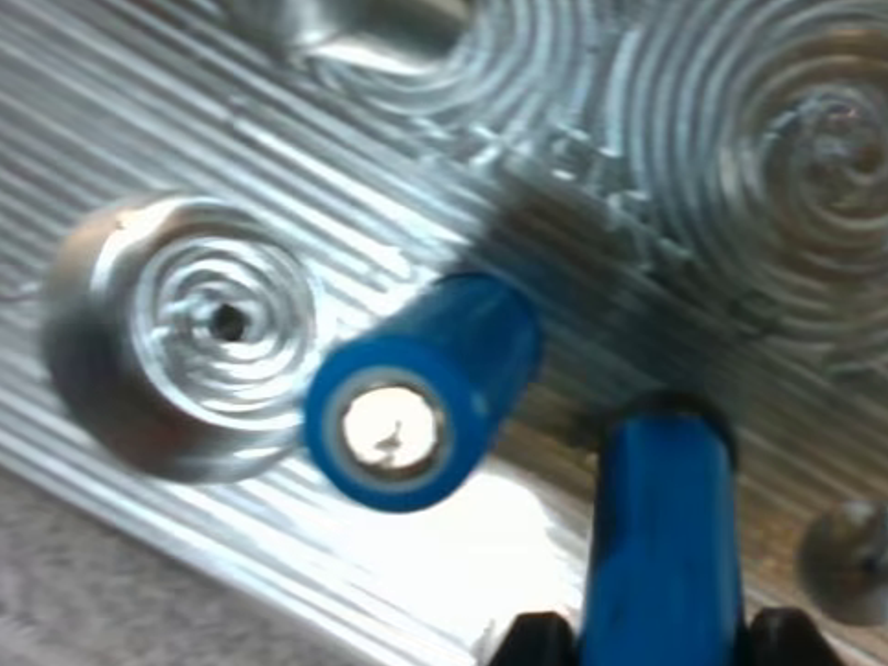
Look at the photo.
Operator: Ignore everything else; how wide is the raised round boss?
Robot: 38 mm
Operator: How far is the blue cylinder from where the picture was taken?
Robot: 111 mm
Operator: I want to know how far the raised round boss is from the camera.
Robot: 157 mm
